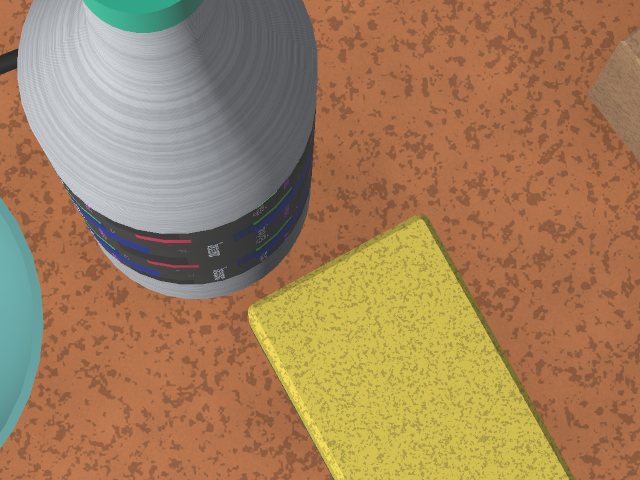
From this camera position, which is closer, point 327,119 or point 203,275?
point 203,275

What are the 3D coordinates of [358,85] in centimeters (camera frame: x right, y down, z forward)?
(1.3, -5.2, 76.5)

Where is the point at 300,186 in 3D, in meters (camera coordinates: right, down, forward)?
(-0.006, -0.015, 0.657)

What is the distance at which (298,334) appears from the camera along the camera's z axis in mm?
714

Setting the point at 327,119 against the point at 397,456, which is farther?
the point at 327,119

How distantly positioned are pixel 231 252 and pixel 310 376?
69 millimetres

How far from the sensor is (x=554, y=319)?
75.4cm

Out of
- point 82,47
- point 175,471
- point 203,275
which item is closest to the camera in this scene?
point 82,47

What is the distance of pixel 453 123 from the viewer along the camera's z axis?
0.763 metres

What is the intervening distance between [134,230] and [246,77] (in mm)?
84

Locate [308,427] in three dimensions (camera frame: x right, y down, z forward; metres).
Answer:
(-0.004, 0.059, 0.720)

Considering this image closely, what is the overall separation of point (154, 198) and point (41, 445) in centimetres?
20.5

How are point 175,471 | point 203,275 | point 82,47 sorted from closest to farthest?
1. point 82,47
2. point 203,275
3. point 175,471

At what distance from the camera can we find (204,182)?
0.560m

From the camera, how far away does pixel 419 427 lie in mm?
711

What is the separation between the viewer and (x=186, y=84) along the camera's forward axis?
52.5cm

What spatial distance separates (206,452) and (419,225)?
0.105 metres

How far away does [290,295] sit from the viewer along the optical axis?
71.6 cm

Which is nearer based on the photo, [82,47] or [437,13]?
[82,47]

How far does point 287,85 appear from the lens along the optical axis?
559 mm

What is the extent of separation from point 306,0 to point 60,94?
0.232 meters

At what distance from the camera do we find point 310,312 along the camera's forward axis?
2.347 feet

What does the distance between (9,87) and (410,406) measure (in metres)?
0.176
